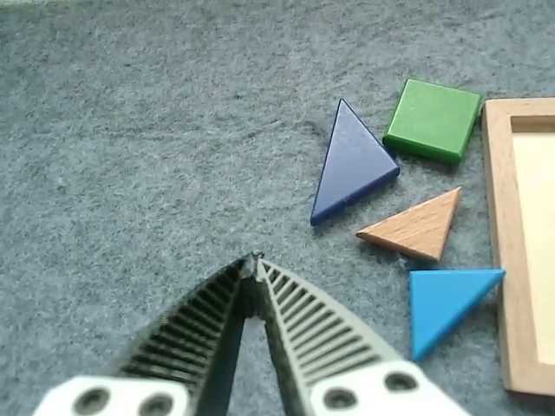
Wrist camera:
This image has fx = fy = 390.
> Estimate the real-world distance between the purple triangle @ (x=350, y=165) and point (x=181, y=55). (Unit: cm) No need to be exact. Write numbers in words.
thirteen centimetres
> What's the range from the camera to the purple triangle @ (x=350, y=165)? (Unit: cm) No need to be exact. Write numbers in words.
eighteen centimetres
> Checking: how far is point (x=41, y=209) from point (x=335, y=182)? (Unit: cm) No need to be exact. Write numbers in words.
sixteen centimetres
> quick q: point (x=527, y=165) farther from cam than point (x=548, y=323)?
yes
> distance from point (x=420, y=131) to point (x=427, y=240)? (Unit: cm) No need to be exact. Write numbers in words.
five centimetres
